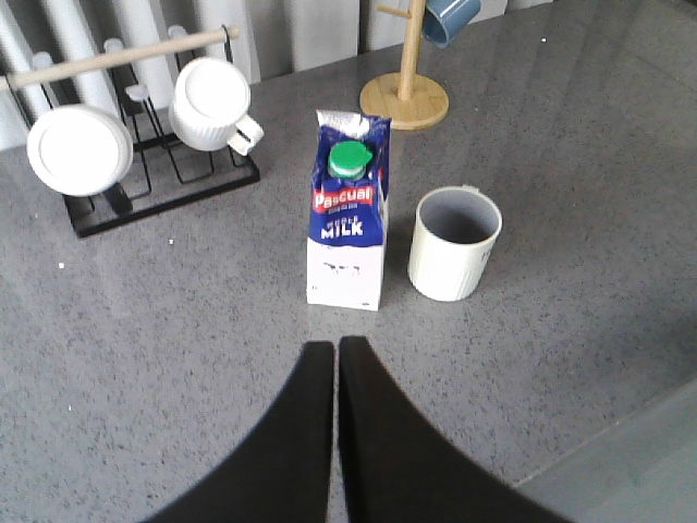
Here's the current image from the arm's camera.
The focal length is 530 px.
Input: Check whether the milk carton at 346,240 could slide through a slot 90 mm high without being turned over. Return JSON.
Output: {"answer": false}
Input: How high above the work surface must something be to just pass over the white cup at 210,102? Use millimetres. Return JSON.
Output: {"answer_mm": 164}
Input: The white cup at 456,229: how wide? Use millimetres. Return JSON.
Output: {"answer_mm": 77}
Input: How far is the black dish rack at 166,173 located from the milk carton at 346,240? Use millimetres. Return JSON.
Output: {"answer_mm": 324}
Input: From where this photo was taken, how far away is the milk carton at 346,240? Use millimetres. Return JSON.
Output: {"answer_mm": 473}
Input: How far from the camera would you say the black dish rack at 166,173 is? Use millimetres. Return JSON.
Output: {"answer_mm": 683}
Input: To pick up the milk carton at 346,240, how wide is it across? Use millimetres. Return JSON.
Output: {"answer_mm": 67}
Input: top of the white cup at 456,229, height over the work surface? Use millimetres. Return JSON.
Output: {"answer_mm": 93}
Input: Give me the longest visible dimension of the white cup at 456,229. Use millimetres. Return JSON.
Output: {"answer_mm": 122}
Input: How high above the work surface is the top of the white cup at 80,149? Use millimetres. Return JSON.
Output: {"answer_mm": 163}
